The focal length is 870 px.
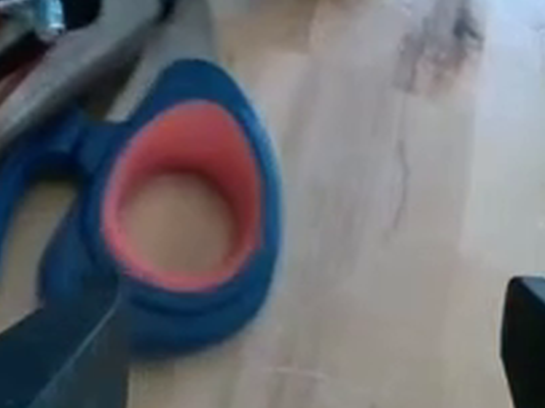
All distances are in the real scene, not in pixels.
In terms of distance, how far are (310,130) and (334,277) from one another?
31 mm

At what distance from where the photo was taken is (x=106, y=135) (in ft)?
0.491

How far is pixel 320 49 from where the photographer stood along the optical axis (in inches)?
7.05

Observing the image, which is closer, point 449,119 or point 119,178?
point 119,178

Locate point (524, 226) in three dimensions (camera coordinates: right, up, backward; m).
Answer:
(0.048, -0.004, -0.171)

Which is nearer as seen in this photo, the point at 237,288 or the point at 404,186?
the point at 237,288

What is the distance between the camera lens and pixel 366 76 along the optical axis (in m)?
0.179

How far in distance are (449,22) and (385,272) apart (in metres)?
0.065

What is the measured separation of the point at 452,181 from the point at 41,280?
0.264 ft

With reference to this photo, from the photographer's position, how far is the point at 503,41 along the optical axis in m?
0.193

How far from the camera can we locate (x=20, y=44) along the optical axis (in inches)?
6.11

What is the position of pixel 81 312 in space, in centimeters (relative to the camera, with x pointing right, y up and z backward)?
(-2.0, -1.1, -9.0)

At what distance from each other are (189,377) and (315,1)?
0.087 meters

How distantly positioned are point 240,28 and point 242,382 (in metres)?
0.073

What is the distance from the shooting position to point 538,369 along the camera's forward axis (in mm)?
97

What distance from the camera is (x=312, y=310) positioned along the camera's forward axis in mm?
151

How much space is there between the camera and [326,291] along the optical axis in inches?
6.04

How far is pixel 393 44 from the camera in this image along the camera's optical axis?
0.606 ft

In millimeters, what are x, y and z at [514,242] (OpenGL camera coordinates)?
(45, -7, -168)

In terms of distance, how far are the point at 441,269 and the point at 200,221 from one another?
4.5 cm
